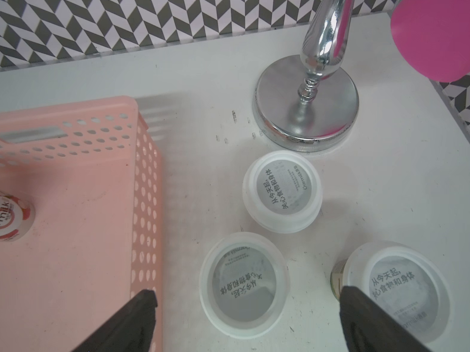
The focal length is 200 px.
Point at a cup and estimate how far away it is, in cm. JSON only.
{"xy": [243, 285], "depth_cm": 16.3}
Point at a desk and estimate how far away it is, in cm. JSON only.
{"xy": [398, 179], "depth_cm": 26.1}
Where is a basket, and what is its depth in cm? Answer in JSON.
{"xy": [144, 186], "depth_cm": 19.9}
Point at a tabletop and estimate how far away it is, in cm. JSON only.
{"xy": [196, 87], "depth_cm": 32.3}
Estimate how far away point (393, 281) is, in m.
0.16
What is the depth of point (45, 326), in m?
0.21
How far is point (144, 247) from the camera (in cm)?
18.4
